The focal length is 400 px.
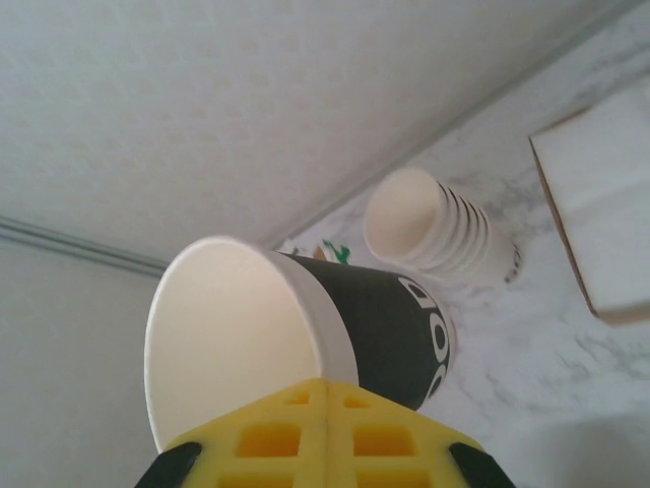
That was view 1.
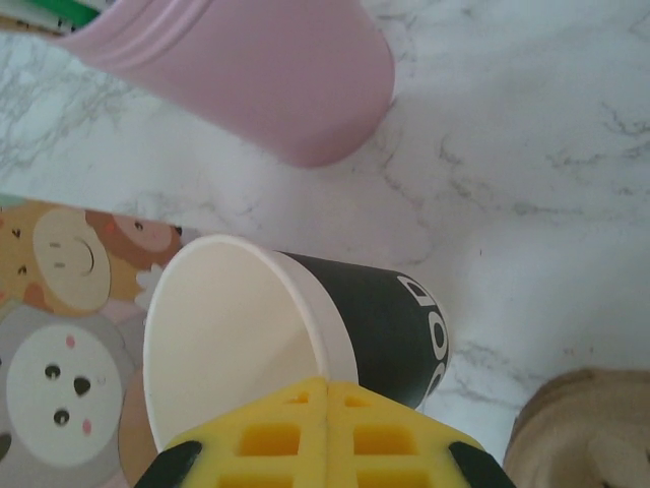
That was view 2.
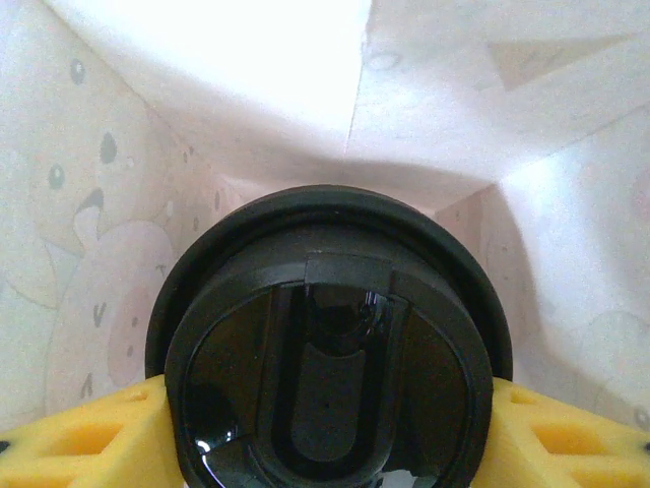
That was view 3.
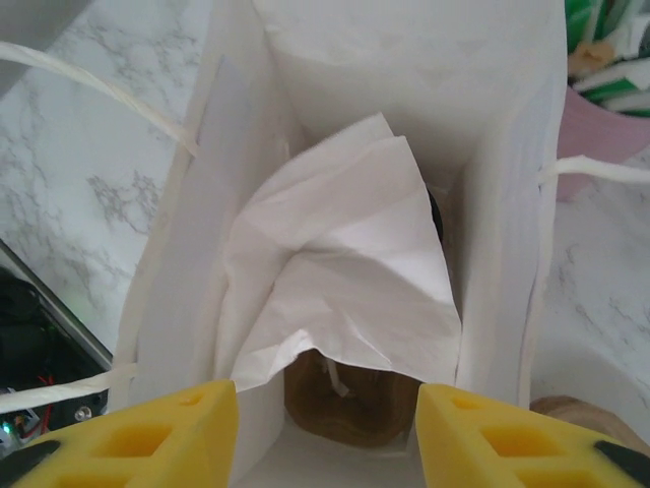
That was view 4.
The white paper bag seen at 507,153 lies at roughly 15.9 cm from the camera.
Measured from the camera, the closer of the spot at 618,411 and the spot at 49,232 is the spot at 618,411.
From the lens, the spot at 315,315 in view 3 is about 7.9 cm away.
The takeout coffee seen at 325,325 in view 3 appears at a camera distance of 7.9 cm.
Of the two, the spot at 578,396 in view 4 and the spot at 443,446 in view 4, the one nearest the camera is the spot at 443,446 in view 4.
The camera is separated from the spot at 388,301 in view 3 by 7.7 cm.
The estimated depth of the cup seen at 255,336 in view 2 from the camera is 16.4 cm.
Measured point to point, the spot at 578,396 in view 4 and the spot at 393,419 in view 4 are 16.0 cm apart.
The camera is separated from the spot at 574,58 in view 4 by 20.0 cm.
